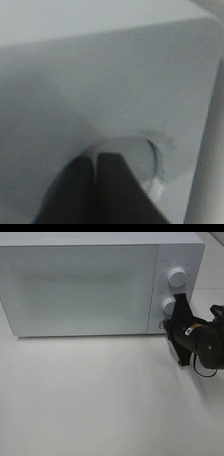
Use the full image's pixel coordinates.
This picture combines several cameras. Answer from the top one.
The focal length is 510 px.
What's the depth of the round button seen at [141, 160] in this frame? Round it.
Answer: ~13 cm
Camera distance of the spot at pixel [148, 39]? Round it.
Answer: ~11 cm
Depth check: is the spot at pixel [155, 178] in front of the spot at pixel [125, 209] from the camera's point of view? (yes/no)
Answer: no
